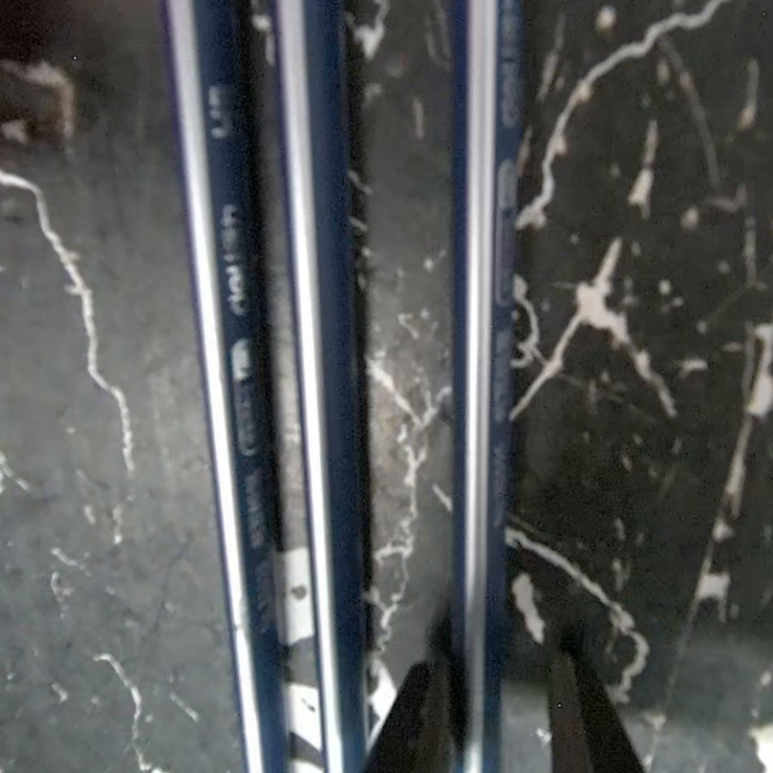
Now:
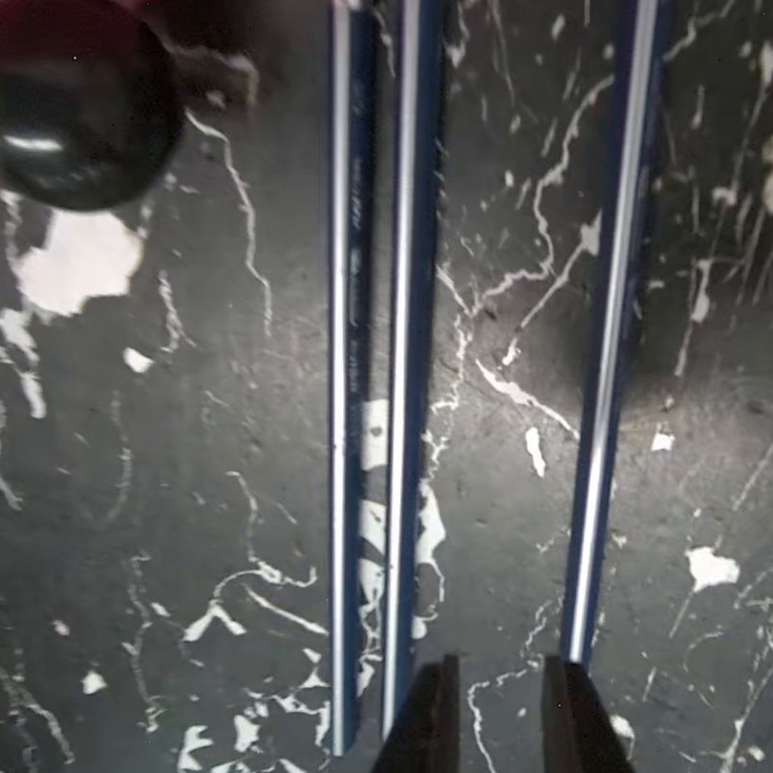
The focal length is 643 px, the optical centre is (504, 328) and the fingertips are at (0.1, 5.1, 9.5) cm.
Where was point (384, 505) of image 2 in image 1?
[316, 690]
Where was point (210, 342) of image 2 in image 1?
[50, 482]
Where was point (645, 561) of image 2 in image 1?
[693, 746]
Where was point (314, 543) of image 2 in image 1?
[226, 742]
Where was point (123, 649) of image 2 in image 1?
out of view
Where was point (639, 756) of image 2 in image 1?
out of view
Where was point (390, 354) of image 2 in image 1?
[305, 483]
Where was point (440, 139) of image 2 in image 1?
[357, 169]
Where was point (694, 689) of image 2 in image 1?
out of view
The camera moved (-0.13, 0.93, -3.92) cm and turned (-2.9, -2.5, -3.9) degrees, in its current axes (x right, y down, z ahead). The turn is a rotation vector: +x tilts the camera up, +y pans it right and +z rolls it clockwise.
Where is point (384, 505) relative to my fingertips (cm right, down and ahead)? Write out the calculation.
In image 1: (316, 690)
Lens distortion: small
With the camera's turn undone = (316, 690) rotated by (2.9, 2.5, 3.9) degrees = (328, 632)
Shift in y = 632 − 505 = 127 px
Pixels from centre = 632 − 328 = 304 px
Depth = (focal length × move down − pixels from centre × move ahead) / shift = (643 × 0.93 − 304 × (-3.92)) / 127 = (597.99 − (-1191.68)) / 127 = 1789.67 / 127 = 14.1 cm
Right of the camera ≈ -2.6 cm
Down from the camera ≈ 3.6 cm
Offset = (right, down, depth) − fingertips = (-2.6, 3.6, 14.1) − (0.1, 5.1, 9.5) = (-2.7, -1.5, 4.6) cm
Would the fingertips close on that exact spot? no
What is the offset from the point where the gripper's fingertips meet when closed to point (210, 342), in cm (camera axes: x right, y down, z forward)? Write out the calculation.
In image 1: (50, 482)
Lens distortion: small
With the camera's turn undone = (50, 482) rotated by (2.9, 2.5, 3.9) degrees = (87, 415)
Shift in x = 87 − 210 = -123 px
Pixels from centre = 87 − 504 = -417 px
Depth = (focal length × move right − pixels from centre × move ahead) / shift = (643 × (-0.13) − (-417) × (-3.92)) / (-123) = (-83.59 − 1634.64) / (-123) = -1718.23 / (-123) = 14.0 cm
Right of the camera = (x − centre x) × depth / focal length = (210 − 504) × 14.0 / 643 = -6.4 cm
Down from the camera = (y − centre y) × depth / focal length = (342 − 328) × 14.0 / 643 = 0.3 cm
Offset = (right, down, depth) − fingertips = (-6.4, 0.3, 14.0) − (0.1, 5.1, 9.5) = (-6.5, -4.8, 4.5) cm
Would the fingertips close on that exact spot? no
